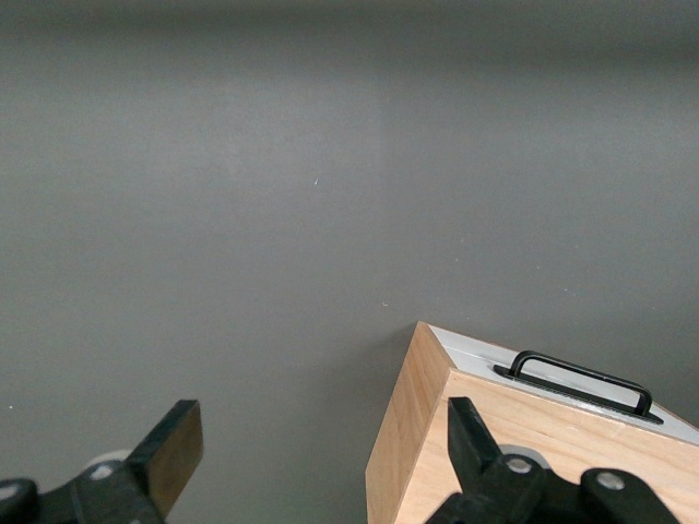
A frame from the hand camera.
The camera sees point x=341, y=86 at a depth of fifty-nine centimetres.
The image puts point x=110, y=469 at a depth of eleven centimetres.
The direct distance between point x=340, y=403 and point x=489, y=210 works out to thirty-six centimetres.
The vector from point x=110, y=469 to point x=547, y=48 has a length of sixty-eight centimetres.
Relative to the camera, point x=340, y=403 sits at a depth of sixty-four centimetres.
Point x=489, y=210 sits sixty-one centimetres from the camera.
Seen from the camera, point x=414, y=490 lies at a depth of forty-four centimetres.
